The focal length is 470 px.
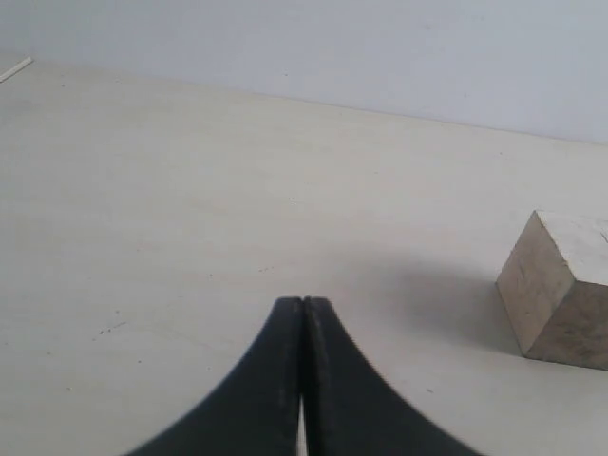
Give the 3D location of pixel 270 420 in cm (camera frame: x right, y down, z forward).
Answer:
(-0.5, 3.0, 6.6)

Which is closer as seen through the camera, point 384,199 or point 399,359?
point 399,359

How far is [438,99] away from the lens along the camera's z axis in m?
0.656

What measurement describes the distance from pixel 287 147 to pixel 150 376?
323 millimetres

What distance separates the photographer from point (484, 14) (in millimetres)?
591

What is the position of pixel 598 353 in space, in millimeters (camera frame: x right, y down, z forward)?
(202, 100, 322)

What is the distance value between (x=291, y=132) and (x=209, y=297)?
0.293 meters

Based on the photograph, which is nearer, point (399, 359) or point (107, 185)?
point (399, 359)

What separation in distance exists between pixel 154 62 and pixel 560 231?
560mm

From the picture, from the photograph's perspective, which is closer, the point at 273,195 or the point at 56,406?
the point at 56,406

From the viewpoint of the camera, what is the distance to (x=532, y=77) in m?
0.630

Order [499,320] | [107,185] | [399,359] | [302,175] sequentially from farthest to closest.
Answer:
[302,175] → [107,185] → [499,320] → [399,359]

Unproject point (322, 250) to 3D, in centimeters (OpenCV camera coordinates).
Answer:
(1.8, 3.8, 40.3)

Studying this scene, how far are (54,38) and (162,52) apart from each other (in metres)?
0.155

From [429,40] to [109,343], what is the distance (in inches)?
20.58

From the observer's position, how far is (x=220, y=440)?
0.198 ft

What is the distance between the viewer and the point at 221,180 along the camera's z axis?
0.475 meters

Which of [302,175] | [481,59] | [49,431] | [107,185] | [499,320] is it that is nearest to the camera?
[49,431]

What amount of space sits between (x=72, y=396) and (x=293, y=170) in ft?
0.995

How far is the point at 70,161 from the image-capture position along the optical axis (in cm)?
47.1

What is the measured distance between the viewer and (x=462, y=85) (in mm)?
643

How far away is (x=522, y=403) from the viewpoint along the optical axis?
0.301m

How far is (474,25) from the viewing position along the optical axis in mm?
599
